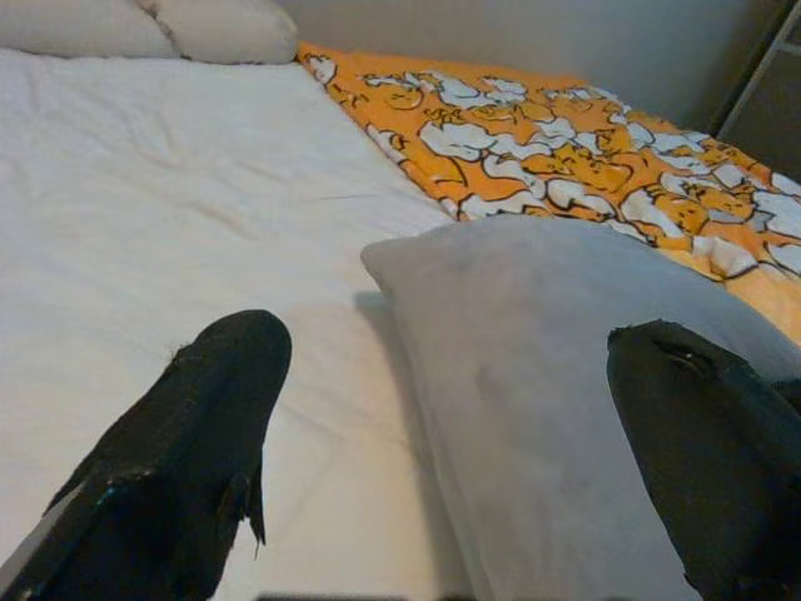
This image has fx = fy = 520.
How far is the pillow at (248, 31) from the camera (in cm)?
99.6
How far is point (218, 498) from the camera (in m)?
0.071
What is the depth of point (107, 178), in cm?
57.6
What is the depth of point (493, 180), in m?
0.752
